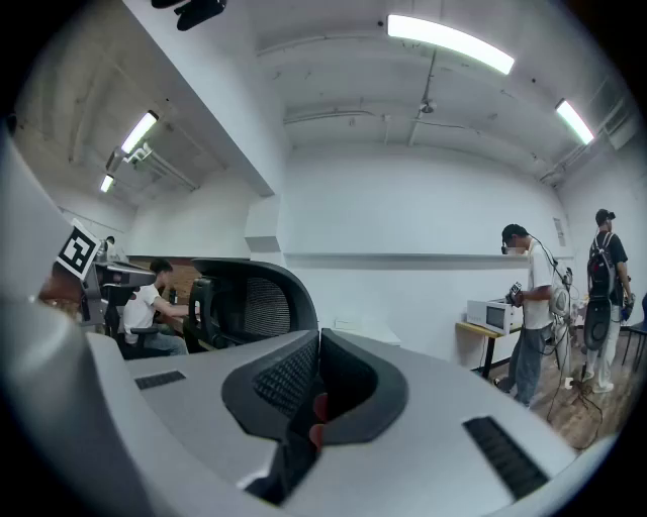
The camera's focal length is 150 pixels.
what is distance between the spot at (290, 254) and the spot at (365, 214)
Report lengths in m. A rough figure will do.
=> Roughly 1.0 meters.
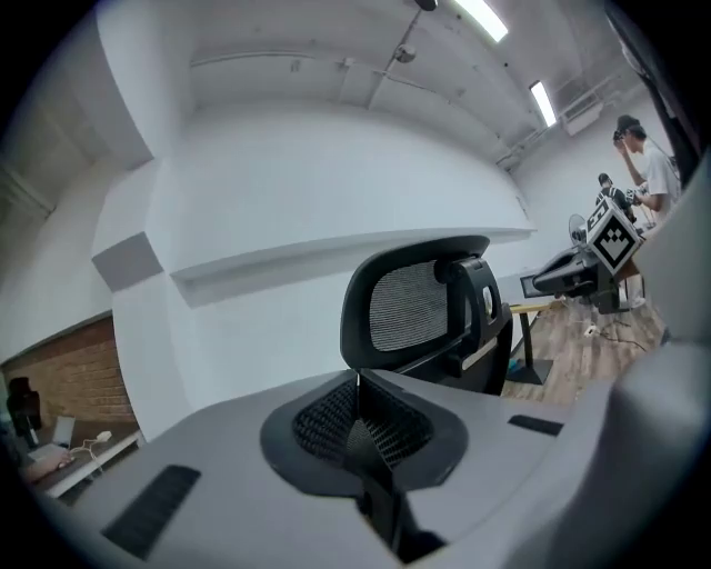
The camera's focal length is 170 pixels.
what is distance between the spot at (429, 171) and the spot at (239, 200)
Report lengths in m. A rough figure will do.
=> Roughly 1.6 meters.
